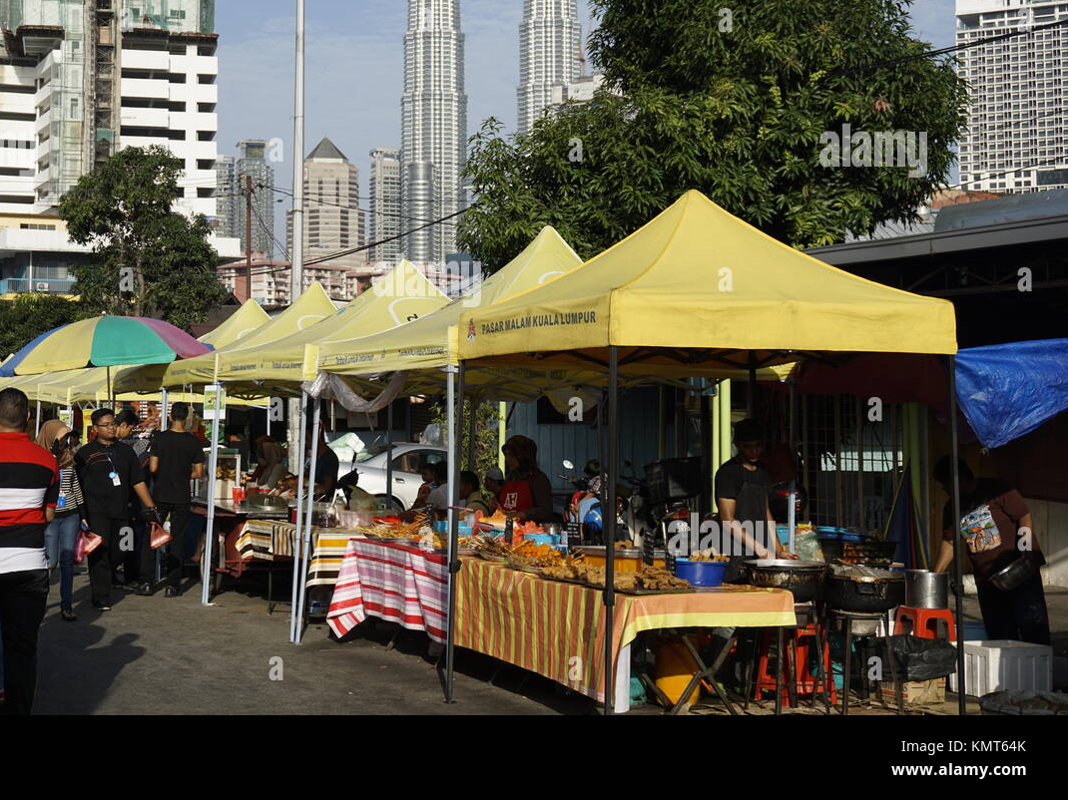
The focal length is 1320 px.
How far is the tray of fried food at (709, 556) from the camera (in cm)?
893.4
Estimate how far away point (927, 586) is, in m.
9.66
